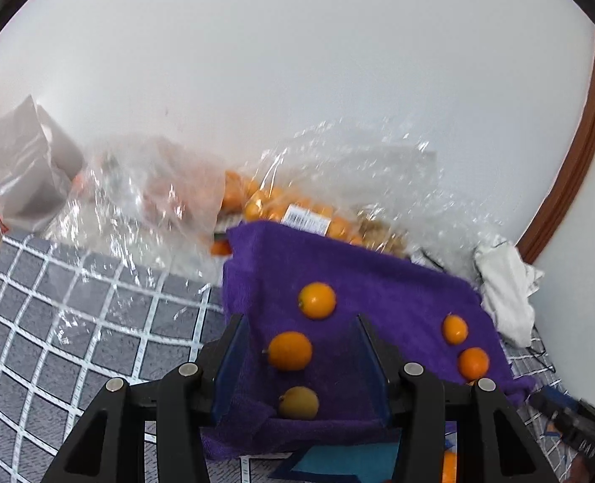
Q: Quick one: depth of the spot at pixel 490,139 in centimetres? Round it.
A: 37
Q: Quick one: depth of the spot at pixel 78,279 in centimetres? Round it.
A: 17
Q: Quick one: depth of the spot at pixel 96,311 in centimetres? Round it.
A: 16
Q: Quick one: depth of the spot at pixel 454,337 in centimetres? Round it.
A: 26
Q: Quick one: depth of the spot at pixel 144,101 in centimetres? Round it.
A: 31
